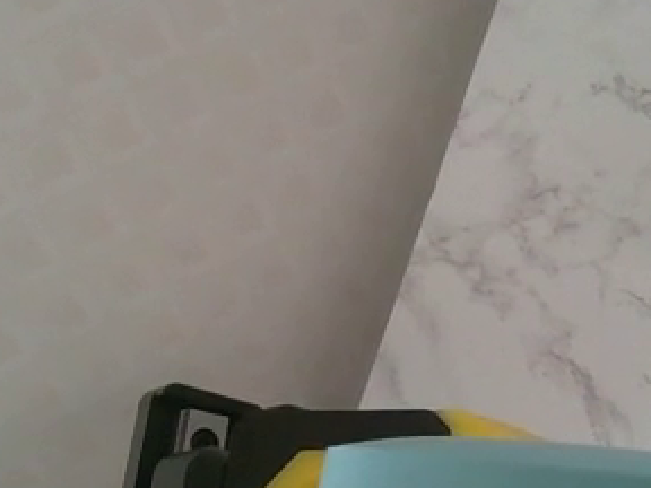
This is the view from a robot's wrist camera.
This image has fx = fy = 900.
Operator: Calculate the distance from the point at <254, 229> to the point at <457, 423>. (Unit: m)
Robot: About 0.594 meters
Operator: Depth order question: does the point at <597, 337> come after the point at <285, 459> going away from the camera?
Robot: Yes
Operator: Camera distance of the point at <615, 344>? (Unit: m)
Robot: About 0.491 meters
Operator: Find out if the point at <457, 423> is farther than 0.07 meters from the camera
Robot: Yes
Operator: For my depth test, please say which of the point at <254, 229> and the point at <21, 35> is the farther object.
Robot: The point at <254, 229>
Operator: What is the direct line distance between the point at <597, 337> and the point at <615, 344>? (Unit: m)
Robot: About 0.015 meters
